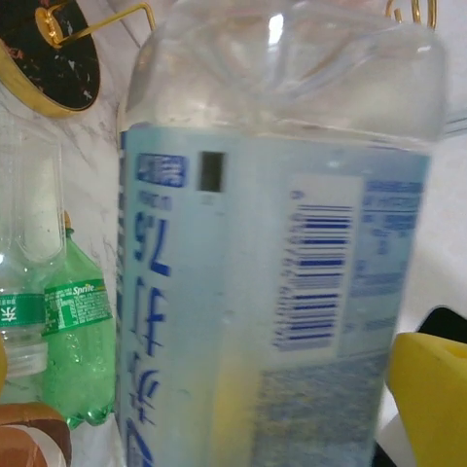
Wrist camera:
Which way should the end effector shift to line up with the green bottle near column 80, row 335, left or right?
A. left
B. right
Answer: A. left
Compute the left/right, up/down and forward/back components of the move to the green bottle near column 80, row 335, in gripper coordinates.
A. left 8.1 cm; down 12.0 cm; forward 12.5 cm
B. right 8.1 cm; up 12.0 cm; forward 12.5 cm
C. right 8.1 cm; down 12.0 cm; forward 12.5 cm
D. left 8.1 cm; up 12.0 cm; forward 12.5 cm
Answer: A. left 8.1 cm; down 12.0 cm; forward 12.5 cm
